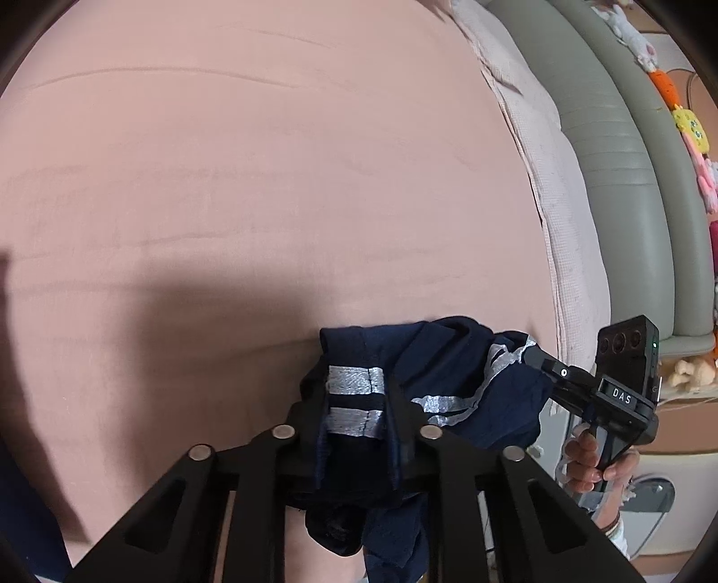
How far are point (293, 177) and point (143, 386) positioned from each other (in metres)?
0.133

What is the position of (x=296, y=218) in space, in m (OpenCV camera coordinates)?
(-0.032, -0.047, 0.144)

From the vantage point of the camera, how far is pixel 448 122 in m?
0.258

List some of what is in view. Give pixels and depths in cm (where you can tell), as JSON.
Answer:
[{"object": "pink bed", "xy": [269, 179], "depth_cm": 13.5}, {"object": "navy shorts", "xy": [453, 381]}]

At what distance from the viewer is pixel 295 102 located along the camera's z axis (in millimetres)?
144

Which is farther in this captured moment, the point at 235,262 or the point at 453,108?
the point at 453,108

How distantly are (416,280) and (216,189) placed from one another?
14.6cm

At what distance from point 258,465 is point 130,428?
0.078m

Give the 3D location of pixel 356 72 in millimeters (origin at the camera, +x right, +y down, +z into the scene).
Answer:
(1, -201, 179)

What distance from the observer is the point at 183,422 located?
103 mm

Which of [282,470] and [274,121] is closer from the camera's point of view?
[282,470]

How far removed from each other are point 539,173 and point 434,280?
37.7 cm

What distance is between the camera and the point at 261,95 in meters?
0.130

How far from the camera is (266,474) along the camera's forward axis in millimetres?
62

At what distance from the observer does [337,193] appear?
0.529 ft

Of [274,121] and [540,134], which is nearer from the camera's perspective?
[274,121]

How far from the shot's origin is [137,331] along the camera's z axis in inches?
3.68

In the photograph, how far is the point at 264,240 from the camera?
0.437 ft
